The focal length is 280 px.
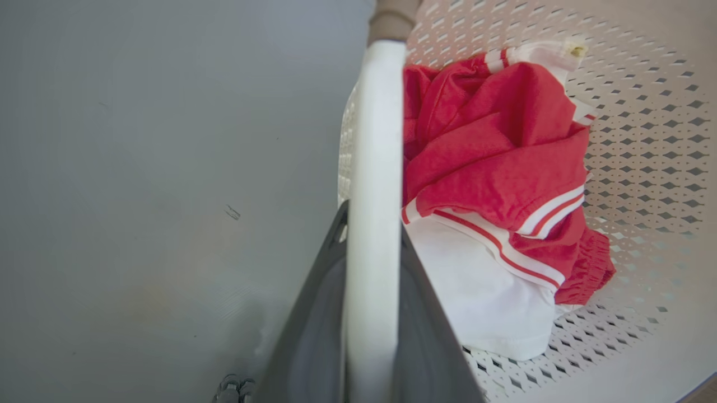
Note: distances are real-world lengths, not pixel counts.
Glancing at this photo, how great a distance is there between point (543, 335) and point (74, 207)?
0.459m

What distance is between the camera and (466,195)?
0.141 meters

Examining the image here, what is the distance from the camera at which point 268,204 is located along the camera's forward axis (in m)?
0.344

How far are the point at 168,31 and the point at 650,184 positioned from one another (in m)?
0.514

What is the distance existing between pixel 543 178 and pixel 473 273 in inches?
2.55

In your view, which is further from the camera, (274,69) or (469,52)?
(274,69)

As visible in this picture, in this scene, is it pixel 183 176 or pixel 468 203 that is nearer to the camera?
pixel 468 203

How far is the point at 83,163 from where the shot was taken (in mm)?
298

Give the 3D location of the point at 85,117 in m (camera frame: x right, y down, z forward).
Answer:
(-0.317, -0.086, 0.300)

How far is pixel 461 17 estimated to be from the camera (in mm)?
146

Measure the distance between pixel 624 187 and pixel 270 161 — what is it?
352mm

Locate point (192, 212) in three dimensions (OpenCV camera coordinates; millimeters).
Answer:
(-201, 25, 328)

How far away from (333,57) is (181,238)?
29.3cm

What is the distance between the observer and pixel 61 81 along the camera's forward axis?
29.1 centimetres

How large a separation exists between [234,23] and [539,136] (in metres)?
0.372

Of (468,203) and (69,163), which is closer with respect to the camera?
(468,203)

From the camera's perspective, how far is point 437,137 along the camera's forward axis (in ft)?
0.502

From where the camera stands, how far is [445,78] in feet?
0.506

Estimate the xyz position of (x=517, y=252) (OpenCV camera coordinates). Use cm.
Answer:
(9.3, 3.5, 15.6)

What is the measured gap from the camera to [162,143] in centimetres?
32.3

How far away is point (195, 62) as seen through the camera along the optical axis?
1.089 ft
